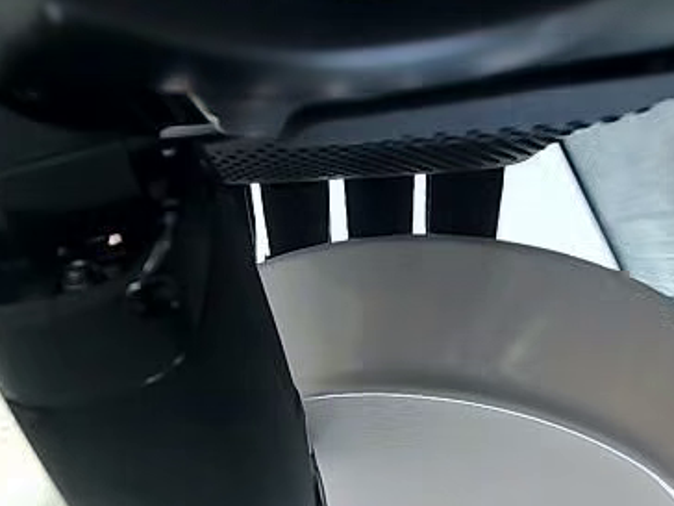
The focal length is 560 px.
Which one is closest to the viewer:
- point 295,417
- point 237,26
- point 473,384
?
point 237,26

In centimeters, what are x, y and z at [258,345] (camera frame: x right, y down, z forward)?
(-1.0, 1.1, 6.8)

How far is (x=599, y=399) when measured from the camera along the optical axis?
11.1 centimetres

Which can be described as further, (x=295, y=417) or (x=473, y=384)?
(x=473, y=384)

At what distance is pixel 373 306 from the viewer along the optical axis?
113mm

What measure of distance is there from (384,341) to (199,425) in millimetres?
53

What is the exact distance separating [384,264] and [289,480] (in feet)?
0.178

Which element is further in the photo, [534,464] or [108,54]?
[534,464]

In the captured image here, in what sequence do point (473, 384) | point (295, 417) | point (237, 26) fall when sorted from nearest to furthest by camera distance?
point (237, 26) < point (295, 417) < point (473, 384)

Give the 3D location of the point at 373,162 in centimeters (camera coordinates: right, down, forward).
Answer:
(0.5, -1.3, 8.6)

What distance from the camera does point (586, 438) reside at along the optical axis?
0.108 metres

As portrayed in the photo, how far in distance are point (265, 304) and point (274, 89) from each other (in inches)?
1.09

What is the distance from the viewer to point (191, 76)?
0.168 ft

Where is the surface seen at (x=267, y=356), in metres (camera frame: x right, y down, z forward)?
(-0.009, 0.013, 0.069)

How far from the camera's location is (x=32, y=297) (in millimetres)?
55

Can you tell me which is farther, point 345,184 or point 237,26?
point 345,184

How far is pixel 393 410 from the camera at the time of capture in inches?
4.16

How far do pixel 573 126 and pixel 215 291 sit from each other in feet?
0.141

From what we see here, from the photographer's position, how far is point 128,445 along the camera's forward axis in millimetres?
62

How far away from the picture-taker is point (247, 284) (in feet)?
0.219

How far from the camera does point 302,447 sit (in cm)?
7.9

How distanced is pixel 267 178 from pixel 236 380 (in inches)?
1.39
